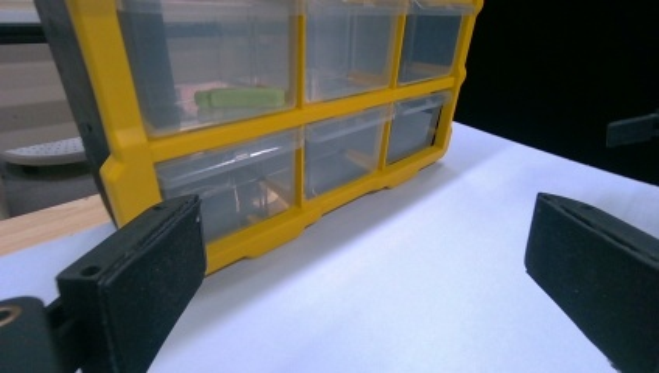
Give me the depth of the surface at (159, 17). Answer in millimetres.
177 millimetres
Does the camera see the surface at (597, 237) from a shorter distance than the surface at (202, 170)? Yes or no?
yes
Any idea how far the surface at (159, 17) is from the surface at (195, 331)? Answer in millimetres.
195 millimetres
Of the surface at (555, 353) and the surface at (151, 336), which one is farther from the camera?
the surface at (555, 353)
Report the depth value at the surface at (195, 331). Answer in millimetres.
229 millimetres
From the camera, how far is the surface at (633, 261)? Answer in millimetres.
63 millimetres
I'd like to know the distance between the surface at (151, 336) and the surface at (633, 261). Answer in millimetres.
95 millimetres
